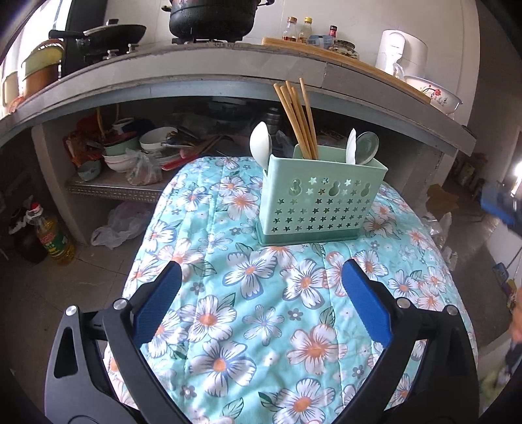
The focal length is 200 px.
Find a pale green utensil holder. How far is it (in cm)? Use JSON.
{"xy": [321, 202], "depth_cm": 27.3}
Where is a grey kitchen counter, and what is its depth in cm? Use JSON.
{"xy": [228, 65], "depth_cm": 30.1}
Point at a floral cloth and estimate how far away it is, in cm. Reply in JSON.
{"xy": [261, 326], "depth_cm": 20.2}
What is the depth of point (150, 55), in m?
0.27
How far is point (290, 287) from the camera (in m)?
0.25
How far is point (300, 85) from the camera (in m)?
0.33
